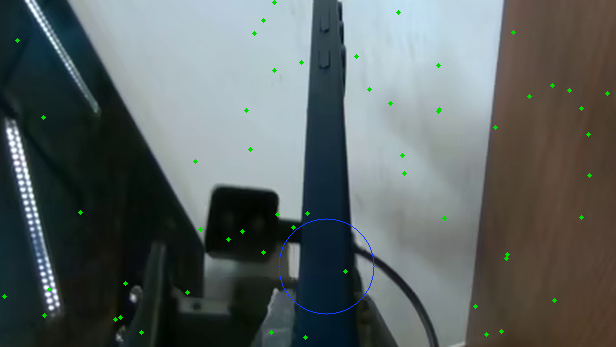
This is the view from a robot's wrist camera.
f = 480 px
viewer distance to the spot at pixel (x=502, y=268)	65.9cm
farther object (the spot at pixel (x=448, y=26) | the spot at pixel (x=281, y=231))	the spot at pixel (x=448, y=26)
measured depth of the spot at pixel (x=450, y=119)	55.0cm
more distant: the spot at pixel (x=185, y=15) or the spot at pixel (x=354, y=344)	the spot at pixel (x=185, y=15)
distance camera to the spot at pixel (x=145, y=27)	41.6cm
